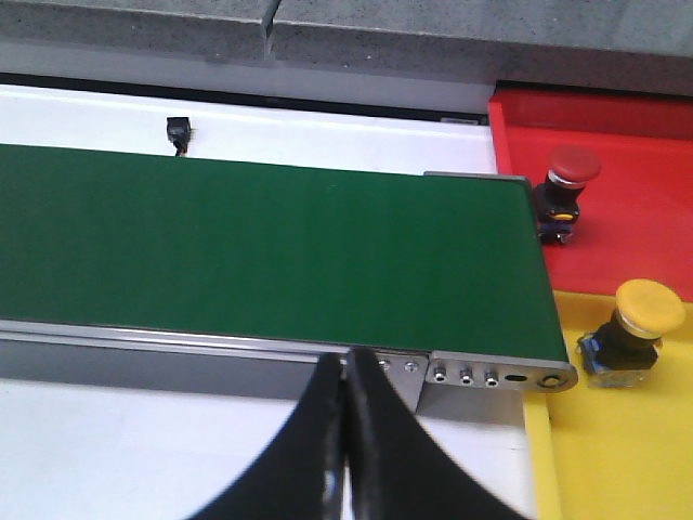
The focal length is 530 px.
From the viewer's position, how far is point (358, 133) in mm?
541

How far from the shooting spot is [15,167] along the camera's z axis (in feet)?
1.260

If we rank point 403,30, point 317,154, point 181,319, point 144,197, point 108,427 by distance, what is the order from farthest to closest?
point 317,154, point 403,30, point 144,197, point 108,427, point 181,319

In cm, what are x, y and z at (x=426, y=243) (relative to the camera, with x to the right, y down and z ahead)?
(5.4, -0.3, 34.7)

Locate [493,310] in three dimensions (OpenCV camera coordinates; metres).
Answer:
(0.088, 0.037, 0.313)

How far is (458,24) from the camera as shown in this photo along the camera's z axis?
496mm

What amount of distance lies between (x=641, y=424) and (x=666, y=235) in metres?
0.186

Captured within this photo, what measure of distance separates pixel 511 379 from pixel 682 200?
0.997 feet

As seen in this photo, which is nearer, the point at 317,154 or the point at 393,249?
the point at 393,249

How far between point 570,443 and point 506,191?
6.69 inches

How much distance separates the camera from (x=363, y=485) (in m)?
0.073

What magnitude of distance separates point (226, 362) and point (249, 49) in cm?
32.1

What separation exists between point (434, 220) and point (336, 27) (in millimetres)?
231

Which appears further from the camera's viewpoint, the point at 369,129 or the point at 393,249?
the point at 369,129

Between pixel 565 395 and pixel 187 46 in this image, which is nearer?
pixel 565 395

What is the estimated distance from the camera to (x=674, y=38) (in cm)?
49.1

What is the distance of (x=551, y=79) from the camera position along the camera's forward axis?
1.643 ft

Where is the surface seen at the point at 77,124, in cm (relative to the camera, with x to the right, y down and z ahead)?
(-26.6, -12.3, 53.9)

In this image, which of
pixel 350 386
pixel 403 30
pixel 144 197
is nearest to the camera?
pixel 350 386

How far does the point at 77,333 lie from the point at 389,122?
0.367 m

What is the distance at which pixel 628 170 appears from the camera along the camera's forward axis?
1.668ft

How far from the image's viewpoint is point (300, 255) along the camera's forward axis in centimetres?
33.6

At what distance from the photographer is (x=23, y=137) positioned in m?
0.523
